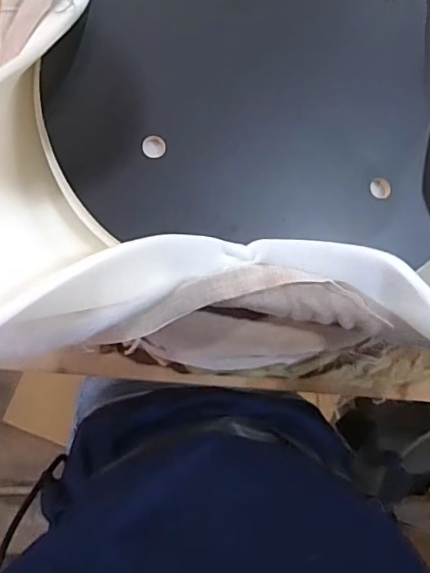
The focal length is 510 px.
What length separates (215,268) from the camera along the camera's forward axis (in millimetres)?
437

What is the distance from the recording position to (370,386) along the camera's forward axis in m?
0.647

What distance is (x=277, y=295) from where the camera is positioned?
0.448 m

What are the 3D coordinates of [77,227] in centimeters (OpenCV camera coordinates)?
(-12.6, -5.9, 45.5)

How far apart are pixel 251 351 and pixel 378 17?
0.372m

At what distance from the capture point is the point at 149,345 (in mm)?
527

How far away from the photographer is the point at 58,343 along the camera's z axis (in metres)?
0.403

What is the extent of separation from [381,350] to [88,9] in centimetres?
49.9

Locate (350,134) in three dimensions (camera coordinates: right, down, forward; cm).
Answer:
(13.3, -15.6, 48.8)

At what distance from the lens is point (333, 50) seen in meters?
0.487

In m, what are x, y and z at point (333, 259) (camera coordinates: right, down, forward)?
(0.101, -0.030, 0.449)

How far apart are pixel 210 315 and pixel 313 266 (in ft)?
0.377

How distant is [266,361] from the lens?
1.798 ft

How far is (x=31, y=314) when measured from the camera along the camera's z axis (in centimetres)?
36.7

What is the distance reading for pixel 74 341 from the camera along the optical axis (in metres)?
0.405
